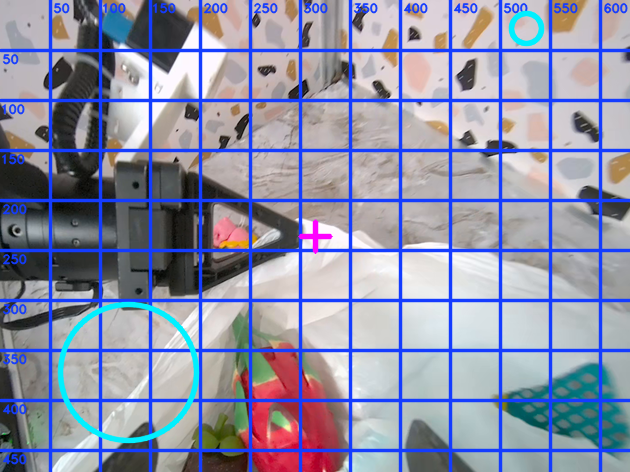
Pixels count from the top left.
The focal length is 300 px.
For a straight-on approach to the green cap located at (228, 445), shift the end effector 43mm left and 149mm down.
